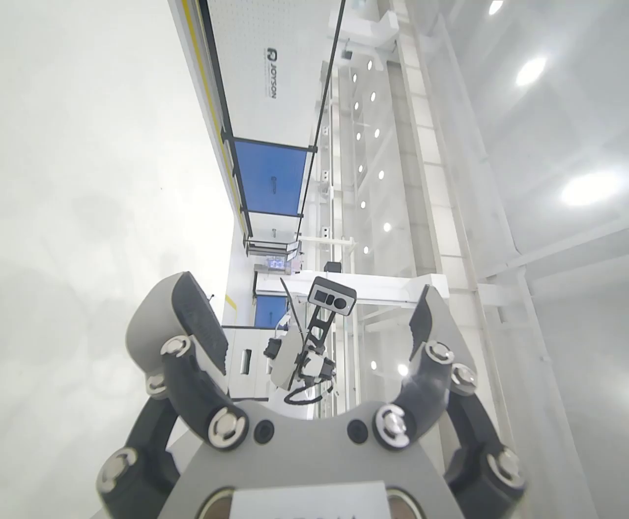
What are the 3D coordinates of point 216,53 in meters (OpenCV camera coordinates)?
(-0.784, -1.808, 1.782)

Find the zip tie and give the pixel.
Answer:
[290, 305]

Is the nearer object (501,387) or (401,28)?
(501,387)

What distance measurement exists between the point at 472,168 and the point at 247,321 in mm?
4799

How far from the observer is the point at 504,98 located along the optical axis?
314.4 centimetres

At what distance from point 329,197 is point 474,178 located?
2890 millimetres

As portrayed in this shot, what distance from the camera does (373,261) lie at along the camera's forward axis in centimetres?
531.0

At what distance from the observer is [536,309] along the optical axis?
2.871 m

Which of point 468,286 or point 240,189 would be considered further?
point 468,286

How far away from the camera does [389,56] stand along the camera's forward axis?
4881mm

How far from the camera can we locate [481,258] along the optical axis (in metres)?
3.523

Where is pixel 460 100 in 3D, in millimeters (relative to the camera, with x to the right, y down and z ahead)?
(2648, -3104, 3879)

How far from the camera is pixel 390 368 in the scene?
432.9 centimetres

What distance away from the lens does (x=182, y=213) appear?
1.227 ft

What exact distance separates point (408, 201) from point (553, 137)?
2106 millimetres

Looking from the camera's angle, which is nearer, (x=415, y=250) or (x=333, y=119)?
(x=415, y=250)

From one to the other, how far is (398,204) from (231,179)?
3.361 meters

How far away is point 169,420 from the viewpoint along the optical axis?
72mm
